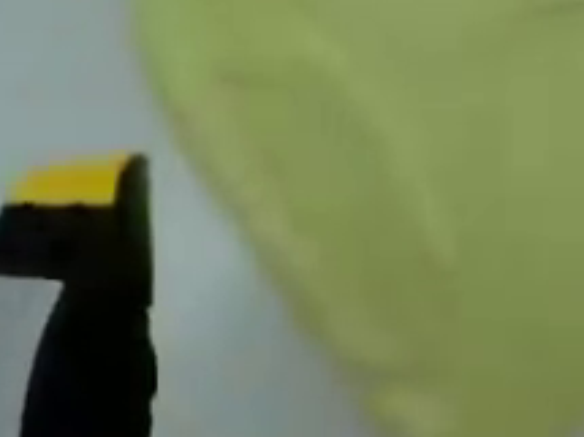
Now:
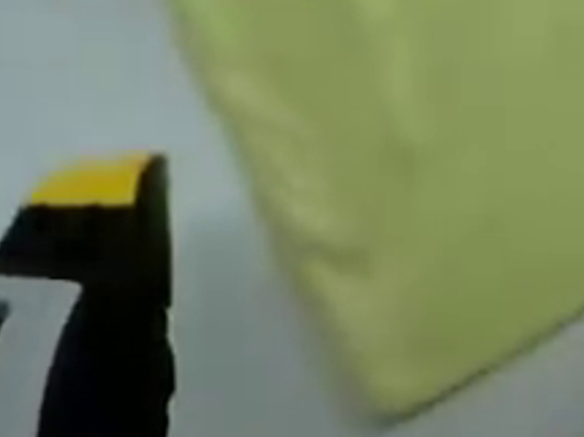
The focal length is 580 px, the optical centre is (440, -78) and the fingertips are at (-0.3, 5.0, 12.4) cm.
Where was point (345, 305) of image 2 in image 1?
[399, 405]
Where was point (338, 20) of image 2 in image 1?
[351, 145]
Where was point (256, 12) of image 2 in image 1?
[270, 147]
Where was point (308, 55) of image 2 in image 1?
[327, 185]
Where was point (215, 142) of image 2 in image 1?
[247, 273]
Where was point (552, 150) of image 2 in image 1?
[577, 243]
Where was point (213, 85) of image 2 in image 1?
[241, 229]
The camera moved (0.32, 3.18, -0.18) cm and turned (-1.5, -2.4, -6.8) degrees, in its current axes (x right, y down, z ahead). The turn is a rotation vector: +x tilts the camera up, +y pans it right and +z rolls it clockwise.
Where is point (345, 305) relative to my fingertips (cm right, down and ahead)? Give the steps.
In image 1: (399, 405)
Lens distortion: too large to triangulate
Estimated depth ≈ 11.4 cm
Right of the camera ≈ -2.2 cm
Down from the camera ≈ 9.1 cm
Offset = (right, down, depth) − fingertips = (-2.2, 9.1, 11.4) − (-0.3, 5.0, 12.4) = (-1.9, 4.1, -1.0) cm
Between the fingers? no
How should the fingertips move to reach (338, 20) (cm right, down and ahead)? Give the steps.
In image 1: (351, 145)
Lens distortion: too large to triangulate
Estimated depth ≈ 17.3 cm
Right of the camera = (x − centre x) × depth ÷ focal length = (338 − 440) × 17.3 ÷ 580 = -3.0 cm
Down from the camera = (y − centre y) × depth ÷ focal length = (20 − (-78)) × 17.3 ÷ 580 = 2.9 cm
Offset = (right, down, depth) − fingertips = (-3.0, 2.9, 17.3) − (-0.3, 5.0, 12.4) = (-2.7, -2.1, 4.9) cm
Between the fingers? no
